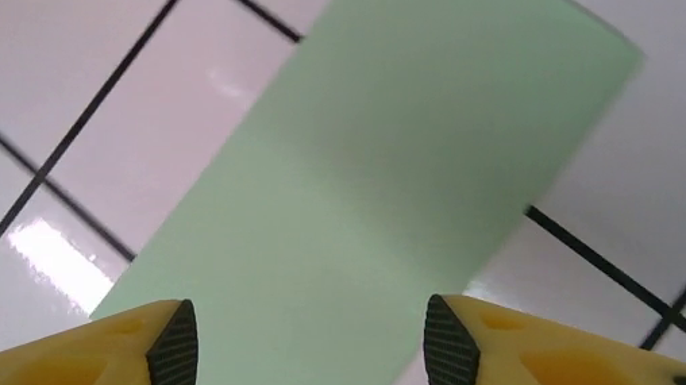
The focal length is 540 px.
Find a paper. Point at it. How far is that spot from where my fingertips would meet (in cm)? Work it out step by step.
Where the fingertips would meet: at (311, 326), depth ≈ 9.3 cm
Paper: at (408, 138), depth ≈ 18.4 cm
Forward = object depth − fingertip depth = 18.4 − 9.3 = 9.1 cm
Right of the fingertips ≈ 3.6 cm
Down from the fingertips ≈ -3.2 cm
Distance = √(forward² + right² + down²) = √(9.1² + 3.6² + (-3.2)²) = 10.3 cm
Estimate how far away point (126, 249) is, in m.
0.195
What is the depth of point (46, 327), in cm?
19.7
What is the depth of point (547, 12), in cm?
18.1
